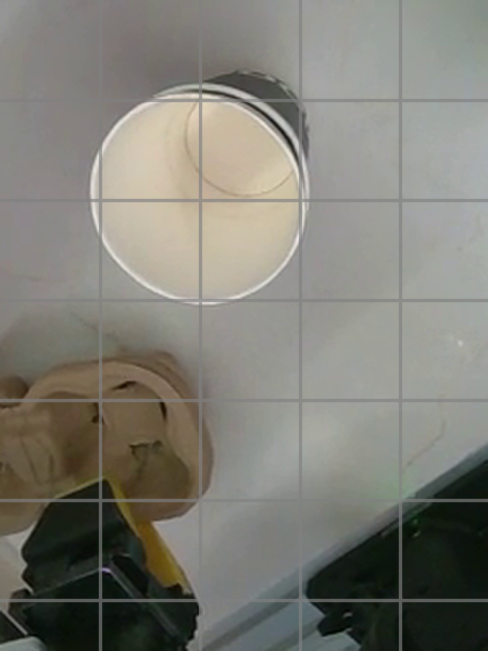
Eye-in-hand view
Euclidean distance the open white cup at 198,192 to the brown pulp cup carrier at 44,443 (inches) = 7.5
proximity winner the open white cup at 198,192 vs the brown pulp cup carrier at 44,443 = open white cup
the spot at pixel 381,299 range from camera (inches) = 18.2
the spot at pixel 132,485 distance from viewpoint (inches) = 19.9
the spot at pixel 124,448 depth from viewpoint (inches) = 20.2
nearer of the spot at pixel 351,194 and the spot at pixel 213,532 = spot at pixel 351,194
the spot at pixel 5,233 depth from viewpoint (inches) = 19.3
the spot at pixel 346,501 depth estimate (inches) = 20.9
